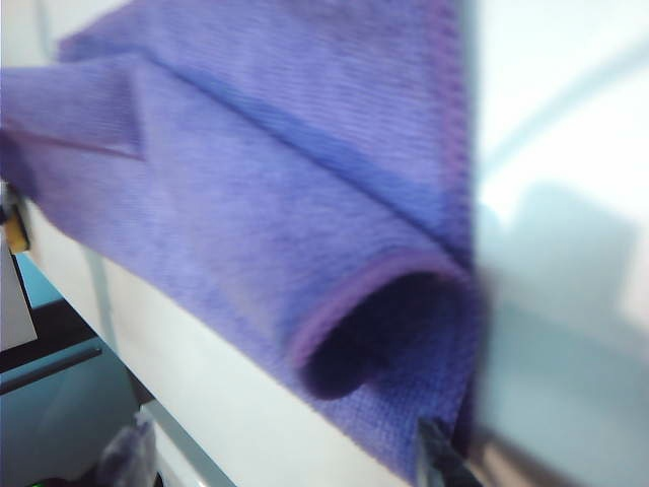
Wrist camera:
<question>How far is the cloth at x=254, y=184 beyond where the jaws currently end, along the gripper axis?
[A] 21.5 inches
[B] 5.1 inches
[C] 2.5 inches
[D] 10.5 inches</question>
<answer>C</answer>
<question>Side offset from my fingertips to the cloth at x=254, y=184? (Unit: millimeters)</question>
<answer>left 15 millimeters</answer>
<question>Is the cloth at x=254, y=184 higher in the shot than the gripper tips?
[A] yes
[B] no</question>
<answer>A</answer>
